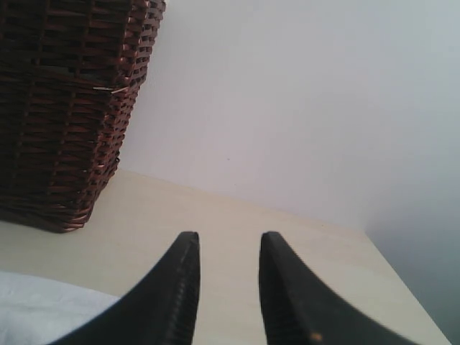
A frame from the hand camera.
Q: Would you be wrong to say the basket at 65,108 is in neither the centre nor the left of the picture?
A: yes
Q: For someone behind the camera facing the same way, is the basket at 65,108 on their left-hand side?
A: yes
Q: Taking max over x of the image's centre point and the T-shirt at 43,310, which would be picked, the centre or the object?
A: the centre
